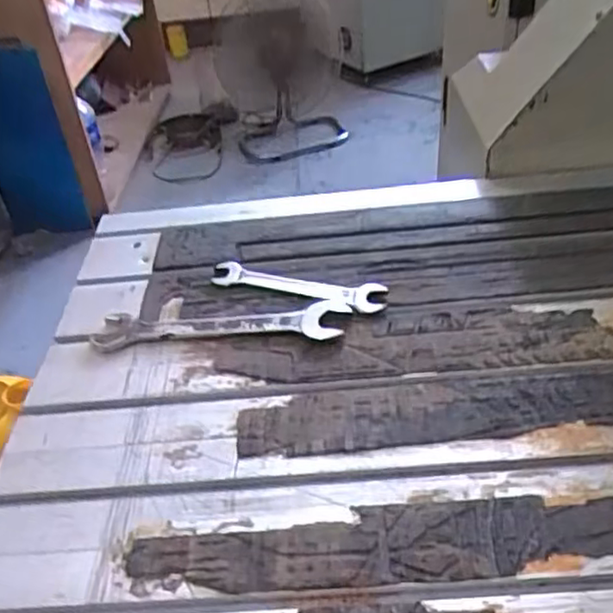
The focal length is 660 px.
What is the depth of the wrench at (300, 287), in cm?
69.7
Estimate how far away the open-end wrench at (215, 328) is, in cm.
66.0
